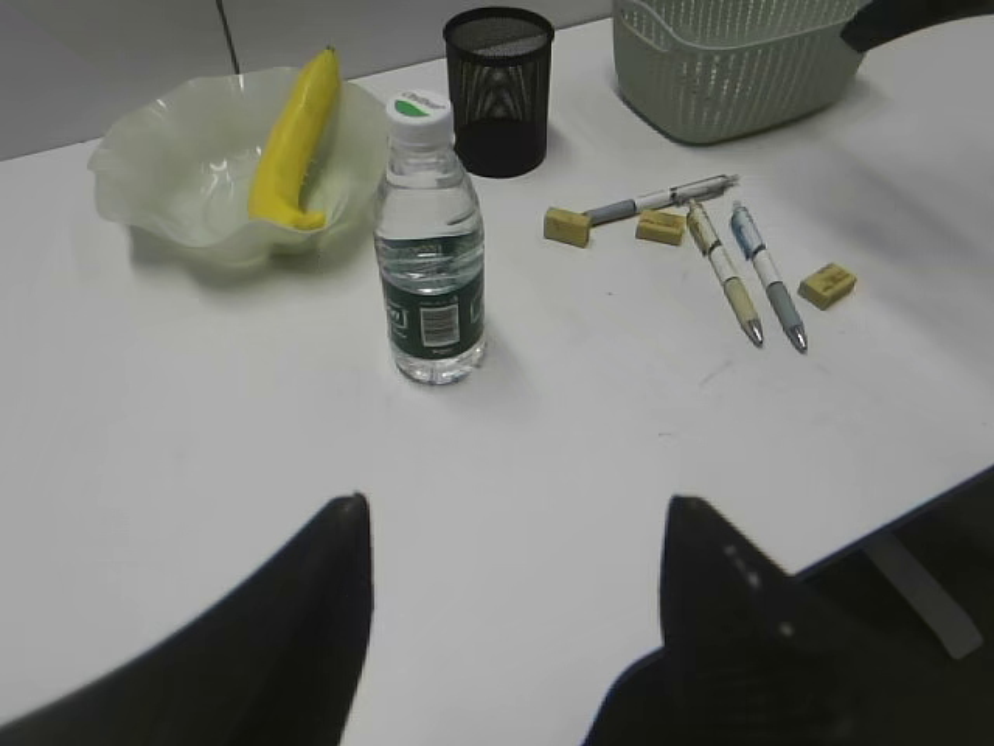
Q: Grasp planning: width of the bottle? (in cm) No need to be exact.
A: approximately 6 centimetres
